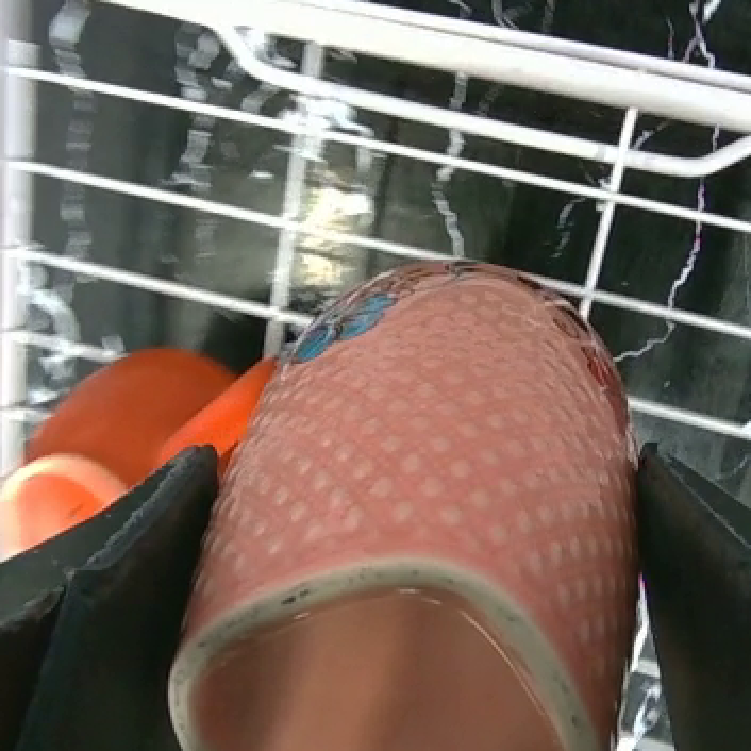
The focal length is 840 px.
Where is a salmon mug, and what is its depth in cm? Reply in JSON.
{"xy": [439, 479], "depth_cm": 10.4}
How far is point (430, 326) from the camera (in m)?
0.135
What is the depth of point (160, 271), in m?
0.290
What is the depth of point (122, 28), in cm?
26.9
